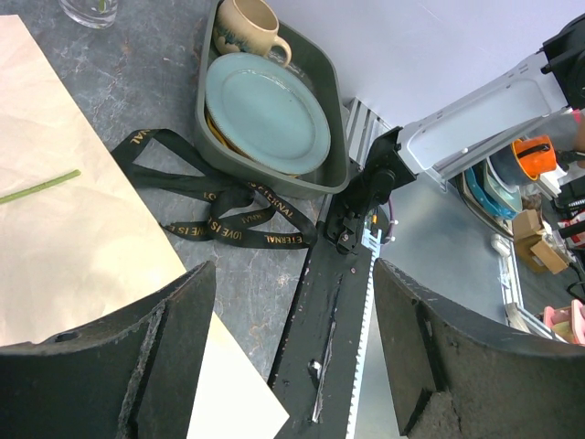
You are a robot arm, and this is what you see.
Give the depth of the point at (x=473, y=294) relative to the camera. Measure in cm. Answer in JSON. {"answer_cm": 74}
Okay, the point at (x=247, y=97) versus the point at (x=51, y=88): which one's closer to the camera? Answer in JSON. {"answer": "point at (x=51, y=88)"}
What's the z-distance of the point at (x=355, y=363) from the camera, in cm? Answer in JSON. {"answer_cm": 49}
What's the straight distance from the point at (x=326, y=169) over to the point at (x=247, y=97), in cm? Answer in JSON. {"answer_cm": 17}
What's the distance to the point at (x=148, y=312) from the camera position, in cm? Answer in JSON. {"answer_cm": 9}
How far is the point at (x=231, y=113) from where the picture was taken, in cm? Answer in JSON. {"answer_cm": 51}
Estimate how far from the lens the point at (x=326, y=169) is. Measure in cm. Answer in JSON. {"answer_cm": 60}
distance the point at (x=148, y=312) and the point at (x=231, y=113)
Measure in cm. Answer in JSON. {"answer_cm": 46}
